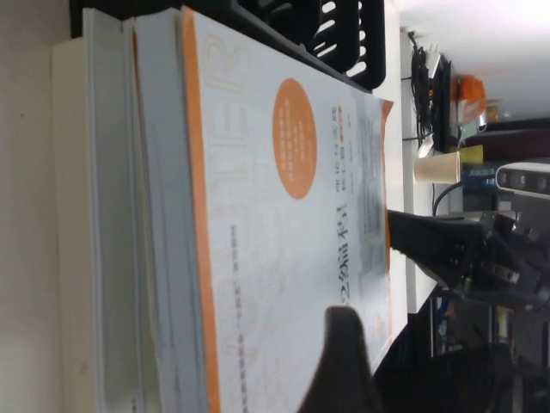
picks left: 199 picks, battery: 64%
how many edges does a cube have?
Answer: A cube has 12 edges.
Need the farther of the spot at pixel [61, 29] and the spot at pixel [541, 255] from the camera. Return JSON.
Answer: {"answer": "spot at pixel [541, 255]"}
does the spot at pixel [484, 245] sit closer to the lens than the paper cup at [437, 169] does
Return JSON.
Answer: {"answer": true}
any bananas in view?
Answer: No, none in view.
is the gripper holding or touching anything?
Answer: The black jaws are right by the white-covered book, but I can't tell from this frame whether they're touching it.
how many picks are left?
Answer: There are 199 picks left.
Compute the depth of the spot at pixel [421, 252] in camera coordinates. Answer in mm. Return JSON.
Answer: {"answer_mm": 403}
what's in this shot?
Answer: A stack of books, the nearest with a white cover and orange edging, with black gripper parts, a black slotted basket and a cluttered area in the background.
